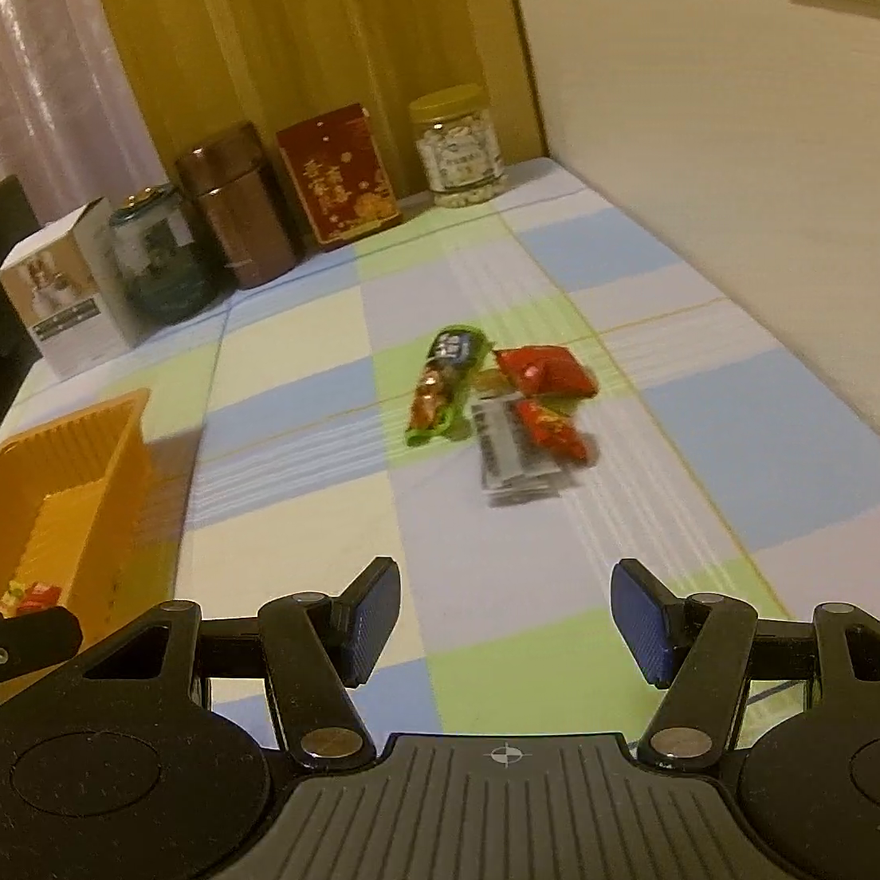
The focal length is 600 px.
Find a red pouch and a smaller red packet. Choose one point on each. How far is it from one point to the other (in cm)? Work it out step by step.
Red pouch: at (540, 367), depth: about 37.6 cm
Smaller red packet: at (553, 432), depth: about 34.5 cm
Difference across the image: about 4.1 cm
Depth difference = 37.6 - 34.5 = 3.1 cm
Straight-line distance = sqrt(difference across the image^2 + depth difference^2) = sqrt(4.1^2 + 3.1^2) = 5.1 cm
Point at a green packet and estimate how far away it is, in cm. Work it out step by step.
Location: (460, 349)
Edges: (420, 376), (465, 396)
Span in pixels = sqrt((465 - 420)^2 + (396 - 376)^2) = 49 px
Actual span: about 3.6 cm
Distance = focal length * actual span / span in pixels = 600 * 3.6 / 49 = 44.1 cm
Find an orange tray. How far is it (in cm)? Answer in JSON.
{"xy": [53, 511], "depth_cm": 44.6}
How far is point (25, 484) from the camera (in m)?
0.446
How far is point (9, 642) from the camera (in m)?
0.129
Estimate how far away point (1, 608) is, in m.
0.347
